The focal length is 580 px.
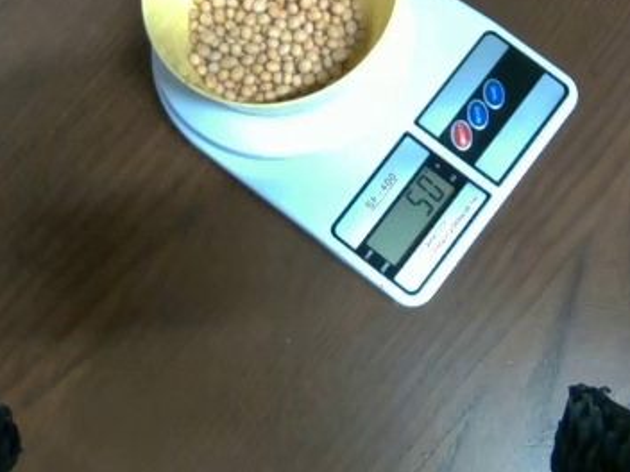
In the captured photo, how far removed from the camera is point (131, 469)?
30.3cm

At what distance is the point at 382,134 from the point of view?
307 mm

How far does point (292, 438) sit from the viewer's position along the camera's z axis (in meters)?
0.301

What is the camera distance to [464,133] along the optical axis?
12.11 inches

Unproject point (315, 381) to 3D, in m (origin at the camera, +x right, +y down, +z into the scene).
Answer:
(0.000, 0.076, 0.306)

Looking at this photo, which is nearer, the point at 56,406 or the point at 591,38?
the point at 56,406

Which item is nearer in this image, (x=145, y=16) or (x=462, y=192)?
(x=145, y=16)

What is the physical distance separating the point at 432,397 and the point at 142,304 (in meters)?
0.163

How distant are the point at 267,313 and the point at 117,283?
8.8 centimetres

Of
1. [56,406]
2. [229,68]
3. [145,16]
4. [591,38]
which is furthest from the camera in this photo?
[591,38]

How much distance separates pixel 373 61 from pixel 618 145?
151 millimetres

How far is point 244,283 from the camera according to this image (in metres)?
0.319

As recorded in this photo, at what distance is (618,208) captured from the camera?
0.313 metres

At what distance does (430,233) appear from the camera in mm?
301

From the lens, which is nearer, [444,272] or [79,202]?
[444,272]

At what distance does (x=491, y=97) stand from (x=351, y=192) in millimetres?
90

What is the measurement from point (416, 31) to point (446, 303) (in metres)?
0.147

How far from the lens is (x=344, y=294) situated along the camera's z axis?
31.4 cm

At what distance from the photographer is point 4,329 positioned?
0.322 meters

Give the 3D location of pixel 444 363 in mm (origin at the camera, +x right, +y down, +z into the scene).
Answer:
(66, 66, 304)

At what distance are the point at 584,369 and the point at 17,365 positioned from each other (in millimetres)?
303

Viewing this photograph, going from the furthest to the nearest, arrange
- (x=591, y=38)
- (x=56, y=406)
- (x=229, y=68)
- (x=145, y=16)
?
(x=591, y=38), (x=56, y=406), (x=229, y=68), (x=145, y=16)

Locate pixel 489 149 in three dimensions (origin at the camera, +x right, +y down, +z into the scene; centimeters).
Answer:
(9.1, -4.5, 30.7)
